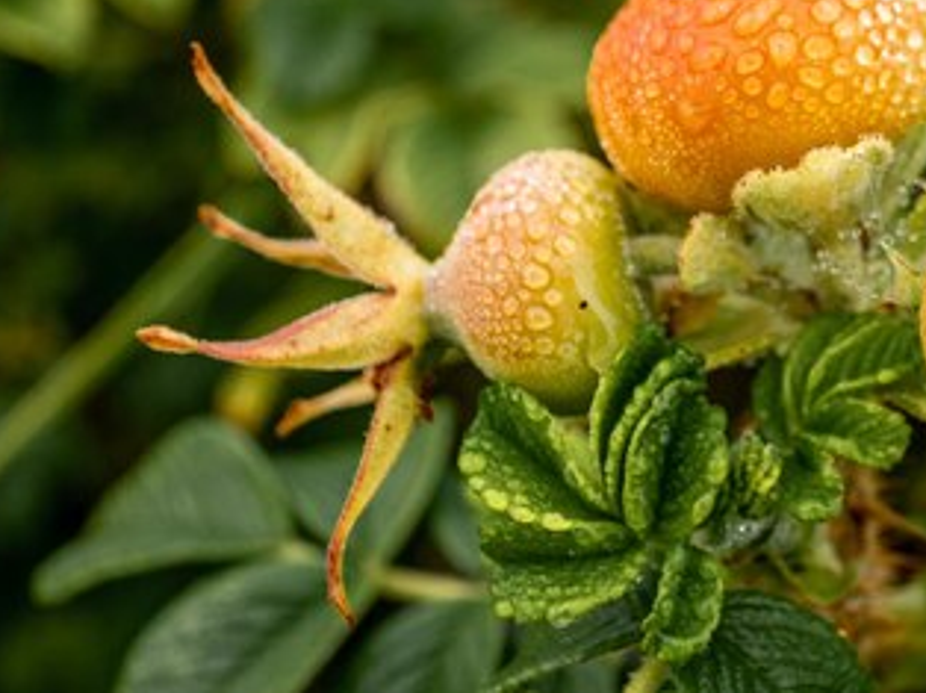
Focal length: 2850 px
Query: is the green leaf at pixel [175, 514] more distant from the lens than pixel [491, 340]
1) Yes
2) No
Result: 1
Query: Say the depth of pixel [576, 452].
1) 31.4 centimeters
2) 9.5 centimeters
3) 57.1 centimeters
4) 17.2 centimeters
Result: 4
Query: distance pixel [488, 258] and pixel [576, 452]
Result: 1.3 centimeters.
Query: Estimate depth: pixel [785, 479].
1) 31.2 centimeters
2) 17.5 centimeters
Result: 2
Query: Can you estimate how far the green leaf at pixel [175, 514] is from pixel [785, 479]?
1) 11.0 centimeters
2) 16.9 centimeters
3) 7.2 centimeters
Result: 3
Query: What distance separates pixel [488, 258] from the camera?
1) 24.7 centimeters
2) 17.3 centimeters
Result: 2
